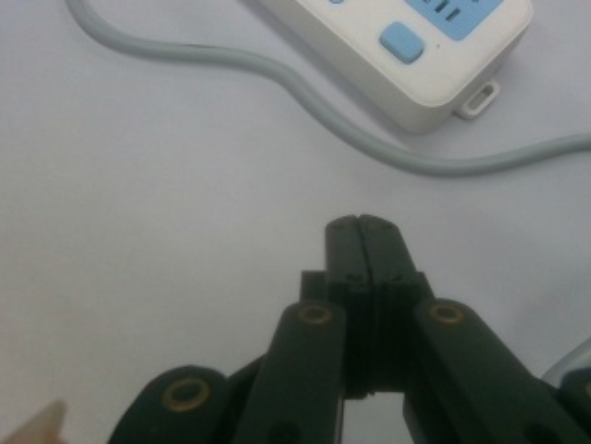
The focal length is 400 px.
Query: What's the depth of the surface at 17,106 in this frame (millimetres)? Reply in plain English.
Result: The depth is 214 mm.
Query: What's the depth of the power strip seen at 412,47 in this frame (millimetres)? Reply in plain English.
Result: The depth is 164 mm.
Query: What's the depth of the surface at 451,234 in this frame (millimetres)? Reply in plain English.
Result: The depth is 178 mm.
